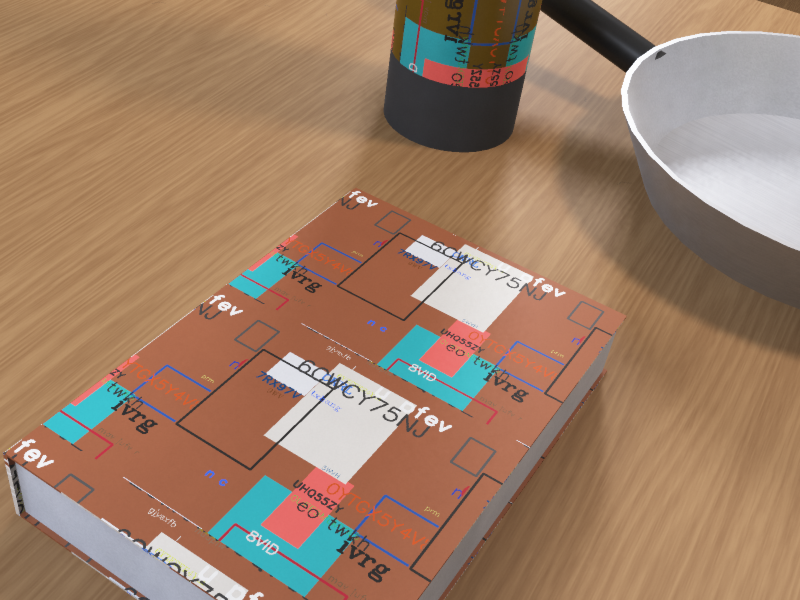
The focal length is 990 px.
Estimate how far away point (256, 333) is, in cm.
37.0
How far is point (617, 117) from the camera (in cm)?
59.3
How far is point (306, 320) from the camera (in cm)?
37.8
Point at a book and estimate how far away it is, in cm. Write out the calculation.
Location: (321, 420)
Opposite edges: (184, 317), (489, 534)
Span in pixels = sqrt((489 - 184)^2 + (534 - 317)^2) = 374 px
True span: about 13.8 cm
Distance = focal length * true span / span in pixels = 990 * 13.8 / 374 = 36.5 cm
